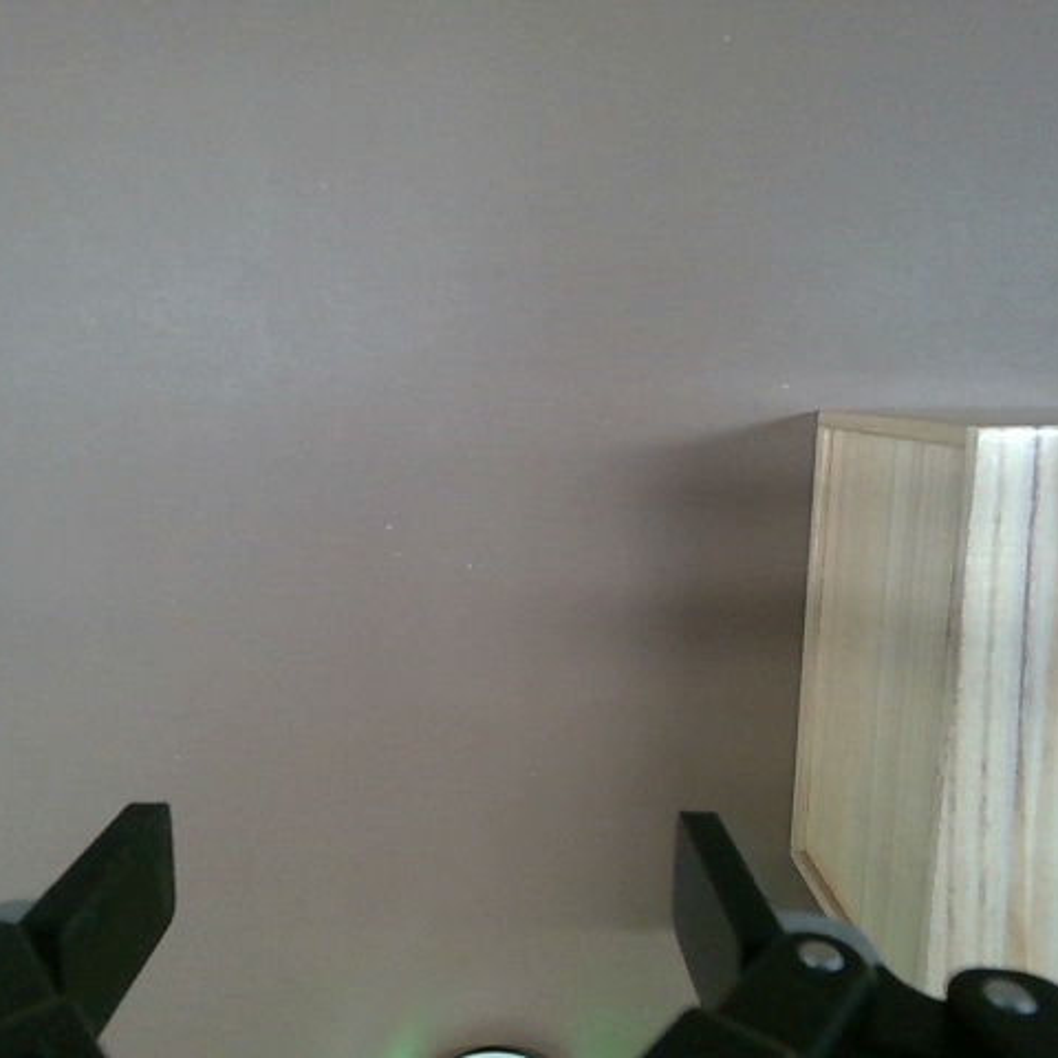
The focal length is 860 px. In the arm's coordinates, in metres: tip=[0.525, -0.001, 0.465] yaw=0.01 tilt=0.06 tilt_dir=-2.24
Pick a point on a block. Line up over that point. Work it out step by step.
Block: at (988, 759)
Spot straight below the gripper: (490, 534)
Gap right in the image ≈ 0.256 m
Gap up in the image ≈ -0.092 m
Image right, in the arm's axes = (cos(yaw), sin(yaw)) = (cos(0.01), sin(0.01)) = (1.000, 0.010)
Image up, in the arm's axes = (-sin(yaw), cos(yaw)) = (-0.010, 1.000)
Move = gap right × image right + gap up × image up = 0.256 × (1.000, 0.010) + (-0.092) × (-0.010, 1.000) = (0.257, -0.089) m
New position = tip + move = (0.525, -0.001) + (0.257, -0.089) = (0.782, -0.090) m
Length of the move = √(0.257² + (-0.089)²) = 0.272 m
Lined up to begin with (within 0.02 m)? 0.272 ≥ 0.02, so no
